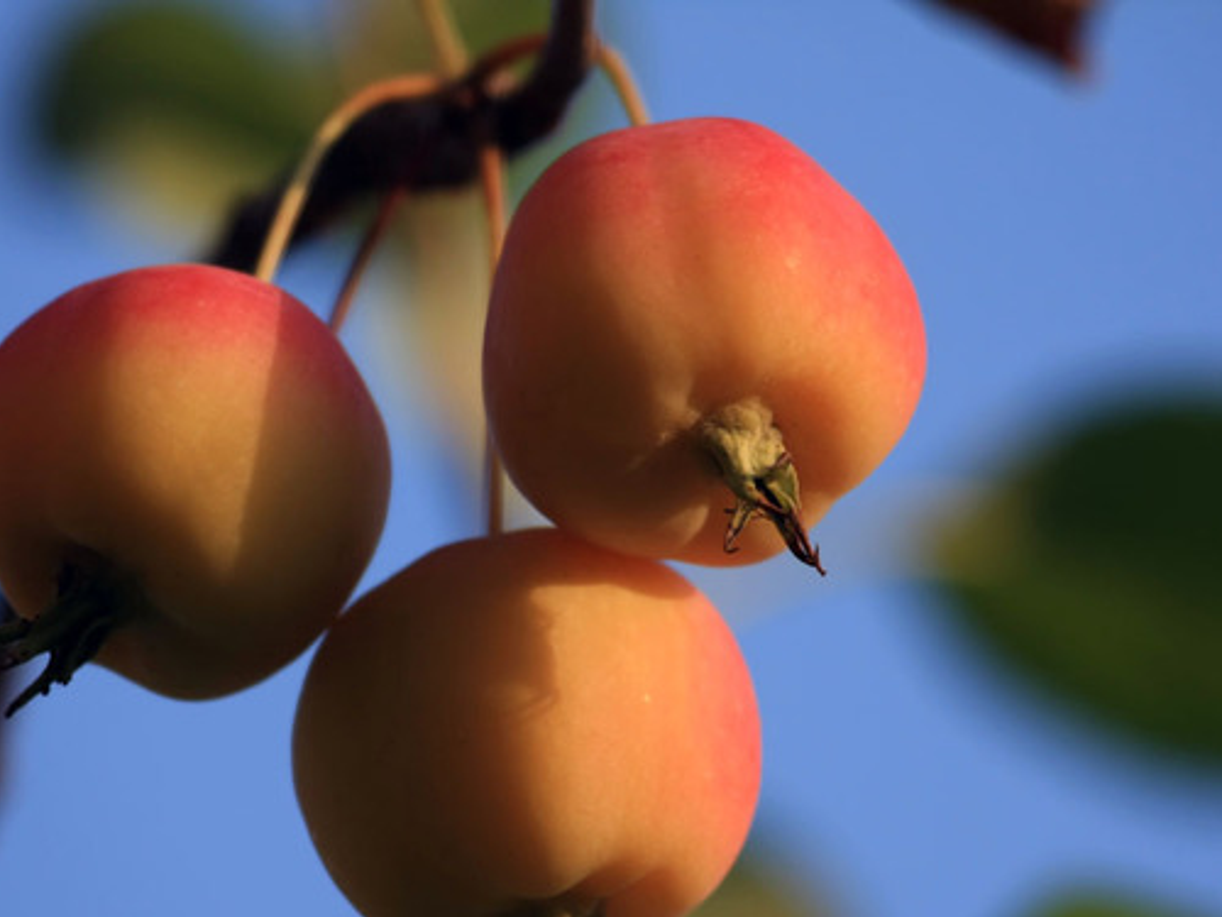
**Find the distance between the thin stem located at (494, 231) and the camera.**
7.0in.

**How far does the red and yellow apple located at (529, 754) lie from the point of view of this shot?**
5.8in.

